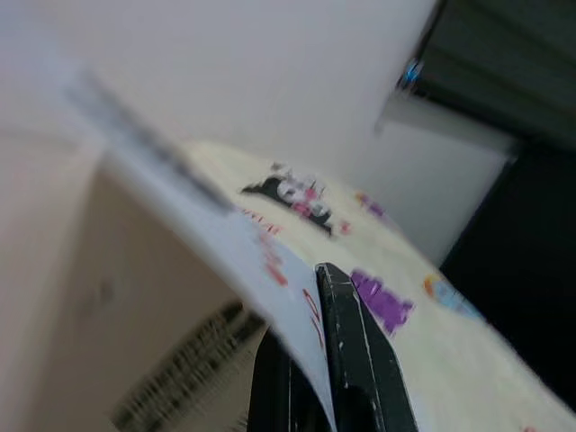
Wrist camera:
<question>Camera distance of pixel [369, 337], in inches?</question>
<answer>Close to 2.9 in.</answer>
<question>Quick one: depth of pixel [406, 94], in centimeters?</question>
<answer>Its depth is about 92.1 cm.</answer>
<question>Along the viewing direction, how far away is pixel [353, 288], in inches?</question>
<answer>Roughly 3.5 in from the viewpoint.</answer>
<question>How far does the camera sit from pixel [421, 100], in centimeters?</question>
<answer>Roughly 95.6 cm from the viewpoint.</answer>
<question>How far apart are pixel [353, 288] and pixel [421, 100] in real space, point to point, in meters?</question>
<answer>~0.979 m</answer>
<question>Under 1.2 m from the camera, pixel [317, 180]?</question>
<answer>Yes</answer>
